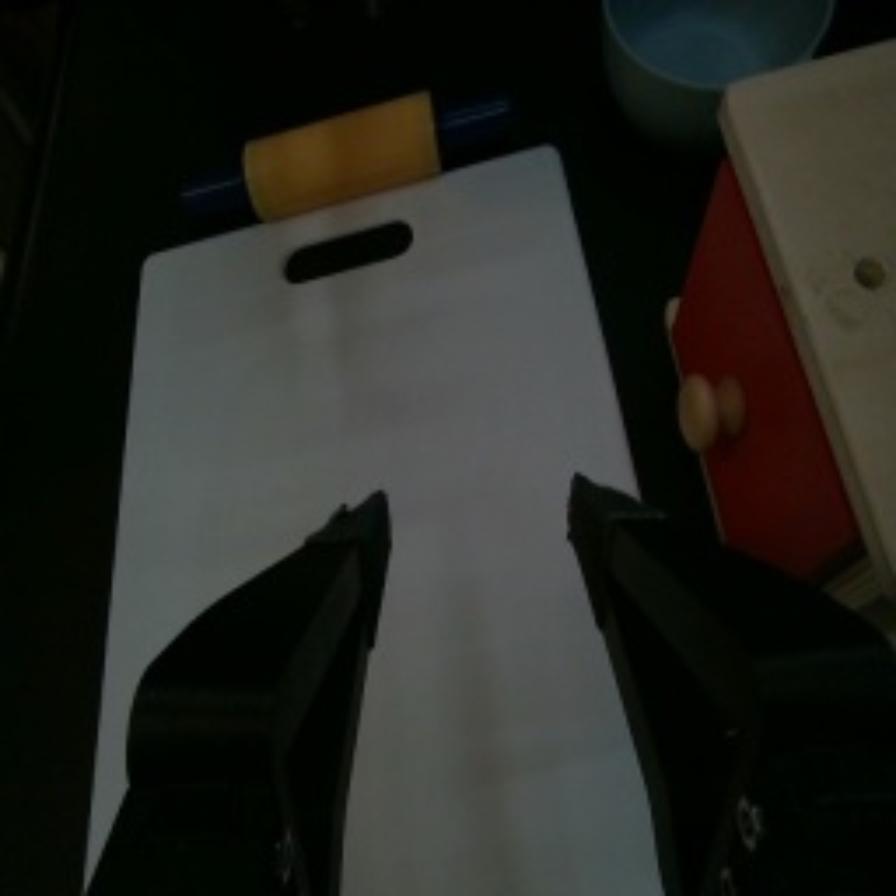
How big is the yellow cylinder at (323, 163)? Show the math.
Real size ≈ 10.6 cm
Opposite edges: (250, 184), (432, 132)
Size in pixels = √((432 − 250)² + (184 − 132)²) = 189 px
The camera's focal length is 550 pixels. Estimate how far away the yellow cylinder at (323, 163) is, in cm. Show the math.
Distance from the camera = focal length × real size ÷ size in pixels = 550 × 10.6 ÷ 189 = 30.8 cm
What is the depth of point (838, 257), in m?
0.166
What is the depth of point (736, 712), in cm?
7.6
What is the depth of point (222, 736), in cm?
7.0
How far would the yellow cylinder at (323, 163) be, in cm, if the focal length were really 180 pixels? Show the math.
Distance from the camera = focal length × real size ÷ size in pixels = 180 × 10.6 ÷ 189 = 10.1 cm
